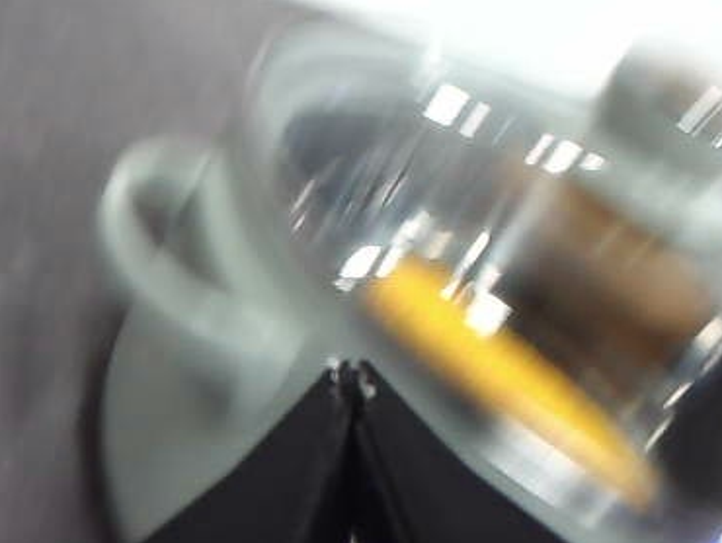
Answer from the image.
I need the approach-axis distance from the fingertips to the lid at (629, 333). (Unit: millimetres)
around 190 millimetres
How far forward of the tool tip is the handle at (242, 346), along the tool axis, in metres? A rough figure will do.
around 0.08 metres
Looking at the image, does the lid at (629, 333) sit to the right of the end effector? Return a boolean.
true
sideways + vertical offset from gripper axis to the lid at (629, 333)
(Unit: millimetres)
right: 108 millimetres, down: 92 millimetres
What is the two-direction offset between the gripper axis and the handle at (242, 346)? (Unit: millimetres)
left: 26 millimetres, down: 36 millimetres
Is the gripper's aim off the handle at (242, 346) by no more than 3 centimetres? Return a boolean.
false
